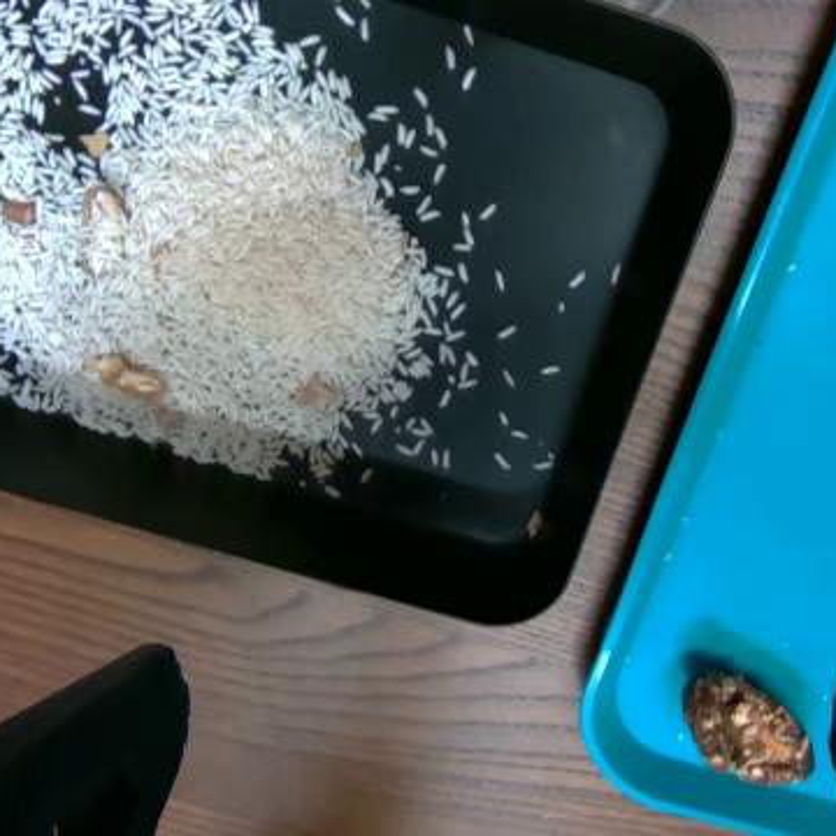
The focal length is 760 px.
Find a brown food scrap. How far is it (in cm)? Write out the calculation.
Pixel: (751, 734)
Edge pixels: (693, 681), (793, 781)
Size in the image = sqrt((793 - 693)**2 + (781 - 681)**2) = 141 px
Actual size ~ 5.3 cm
Distance from the camera = focal length * actual size / size in the image = 760 * 5.3 / 141 = 28.6 cm
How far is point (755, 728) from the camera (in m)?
0.276
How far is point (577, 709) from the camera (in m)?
0.308
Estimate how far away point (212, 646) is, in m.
0.303
